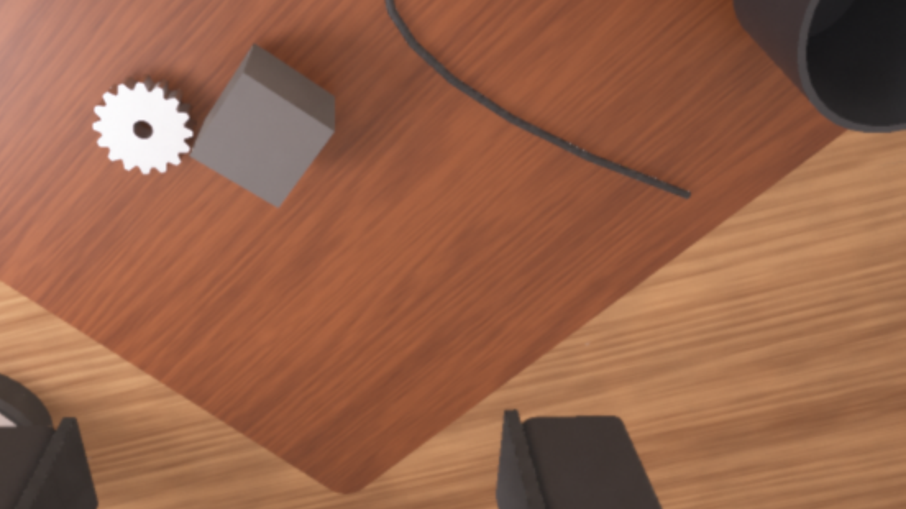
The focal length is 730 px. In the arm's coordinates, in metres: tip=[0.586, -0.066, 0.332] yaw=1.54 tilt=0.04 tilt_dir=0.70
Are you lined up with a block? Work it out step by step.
Block: at (266, 127)
Where the gripper would land: (325, 7)
Offset right in the image ~ -0.025 m
Offset up in the image ~ -0.040 m
Image right, in the arm's axes = (cos(yaw), sin(yaw)) = (cos(1.54), sin(1.54)) = (0.031, 1.000)
Image up, in the arm's axes = (-sin(yaw), cos(yaw)) = (-1.000, 0.031)
Move = offset right * image right + offset up * image up = -0.025 * (0.031, 1.000) + (-0.040) * (-1.000, 0.031) = (0.039, -0.026) m
New position = tip + move = (0.586, -0.066) + (0.039, -0.026) = (0.625, -0.092) m
Distance to move = sqrt(0.039**2 + (-0.026)**2) = 0.047 m
Lined up (within 0.02 m)? 0.047 >= 0.02, so no
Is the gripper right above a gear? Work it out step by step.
Gear: at (151, 109)
Where the gripper would land: (325, 7)
Offset right in the image ~ -0.081 m
Offset up in the image ~ -0.042 m
Image right, in the arm's axes = (cos(yaw), sin(yaw)) = (cos(1.54), sin(1.54)) = (0.031, 1.000)
Image up, in the arm's axes = (-sin(yaw), cos(yaw)) = (-1.000, 0.031)
Move = offset right * image right + offset up * image up = -0.081 * (0.031, 1.000) + (-0.042) * (-1.000, 0.031) = (0.039, -0.082) m
New position = tip + move = (0.586, -0.066) + (0.039, -0.082) = (0.625, -0.148) m
Distance to move = sqrt(0.039**2 + (-0.082)**2) = 0.091 m
Lined up (within 0.02 m)? 0.091 >= 0.02, so no
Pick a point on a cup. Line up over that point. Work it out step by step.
Cup: at (841, 27)
Where the gripper would land: (325, 7)
Offset right in the image ~ 0.237 m
Offset up in the image ~ -0.010 m
Image right, in the arm's axes = (cos(yaw), sin(yaw)) = (cos(1.54), sin(1.54)) = (0.031, 1.000)
Image up, in the arm's axes = (-sin(yaw), cos(yaw)) = (-1.000, 0.031)
Move = offset right * image right + offset up * image up = 0.237 * (0.031, 1.000) + (-0.010) * (-1.000, 0.031) = (0.017, 0.237) m
New position = tip + move = (0.586, -0.066) + (0.017, 0.237) = (0.603, 0.171) m
Distance to move = sqrt(0.017**2 + 0.237**2) = 0.238 m
Lined up before the move (within 0.02 m)? 0.238 >= 0.02, so no
